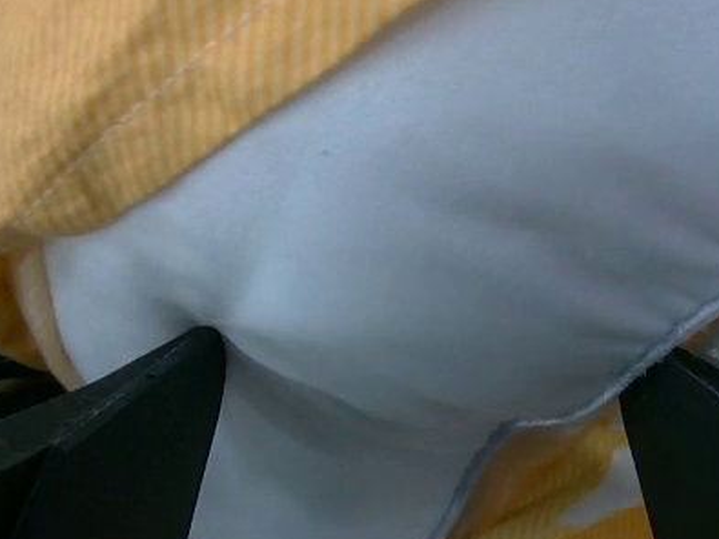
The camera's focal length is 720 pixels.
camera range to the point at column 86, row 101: 10.6cm
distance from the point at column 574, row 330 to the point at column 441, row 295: 2.1cm
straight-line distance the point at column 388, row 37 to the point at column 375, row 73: 0.5cm
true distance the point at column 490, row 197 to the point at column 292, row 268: 3.3cm
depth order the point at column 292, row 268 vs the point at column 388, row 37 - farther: the point at column 292, row 268
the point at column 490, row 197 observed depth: 9.4cm
